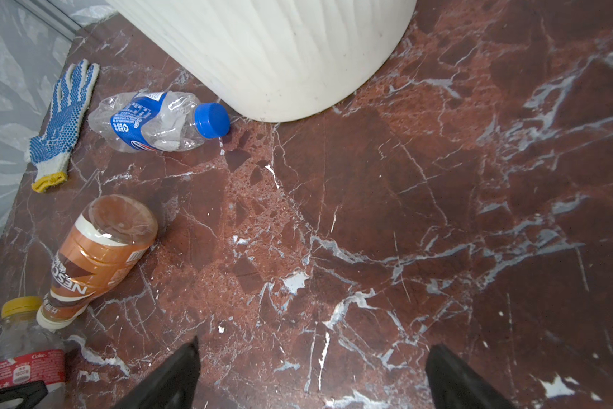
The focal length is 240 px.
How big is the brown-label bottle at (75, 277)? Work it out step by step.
Actual span ≈ 16.9 cm
Edge pixels: (38, 323), (139, 201)
Span in pixels = √((139 − 38)² + (323 − 201)²) = 158 px
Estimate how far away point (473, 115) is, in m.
0.168
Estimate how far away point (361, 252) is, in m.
0.176
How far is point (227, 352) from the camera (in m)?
0.199
